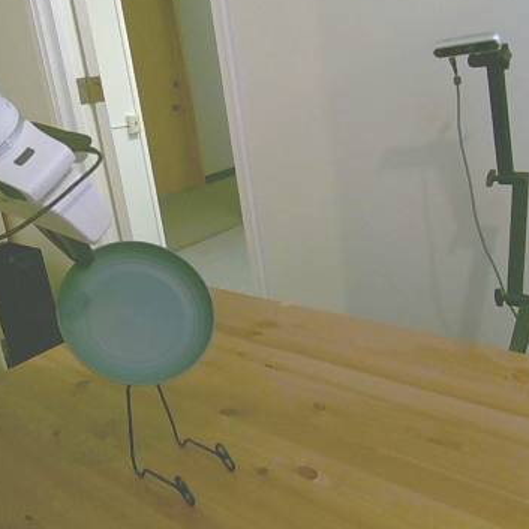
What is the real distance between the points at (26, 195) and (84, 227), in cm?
6.6
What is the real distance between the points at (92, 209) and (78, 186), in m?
0.027
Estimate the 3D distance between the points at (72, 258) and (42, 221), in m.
0.098
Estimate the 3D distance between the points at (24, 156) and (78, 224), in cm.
8.1
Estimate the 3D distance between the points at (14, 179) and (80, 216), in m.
0.070
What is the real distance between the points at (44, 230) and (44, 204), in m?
0.133
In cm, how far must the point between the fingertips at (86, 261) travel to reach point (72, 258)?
2.2
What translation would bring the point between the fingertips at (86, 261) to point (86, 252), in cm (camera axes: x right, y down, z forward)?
0.7, -1.2, -2.0
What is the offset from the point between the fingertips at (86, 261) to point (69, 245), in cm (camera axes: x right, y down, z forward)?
-0.2, -2.3, -5.2
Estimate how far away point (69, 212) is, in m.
0.576
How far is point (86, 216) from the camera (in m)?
0.591
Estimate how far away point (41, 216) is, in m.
0.626
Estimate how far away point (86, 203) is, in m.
0.589
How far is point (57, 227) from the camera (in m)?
0.625
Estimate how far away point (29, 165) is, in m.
0.558
